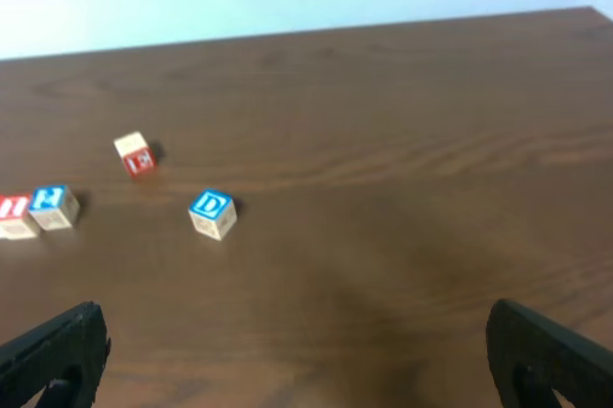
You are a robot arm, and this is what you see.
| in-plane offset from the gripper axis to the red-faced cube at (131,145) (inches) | left by 6.7 and down by 2.4 |
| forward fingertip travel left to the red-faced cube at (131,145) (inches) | 12.7 |
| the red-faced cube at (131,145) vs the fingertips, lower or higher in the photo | higher |
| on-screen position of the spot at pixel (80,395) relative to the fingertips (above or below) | below |
